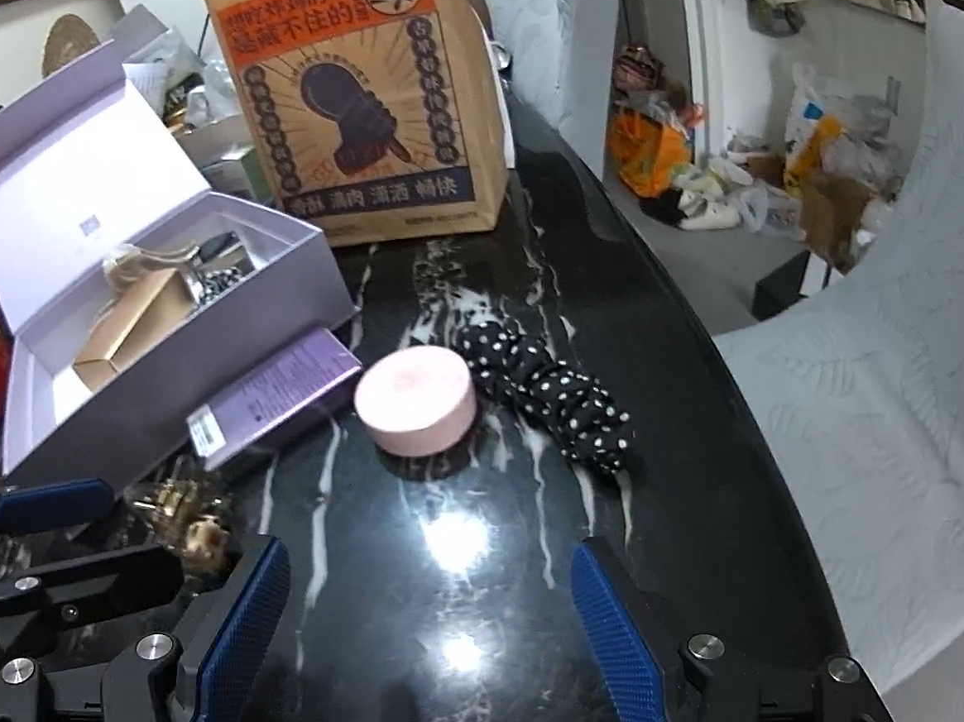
The black polka-dot scrunchie seen at [512, 366] is approximately 0.027 m in width.
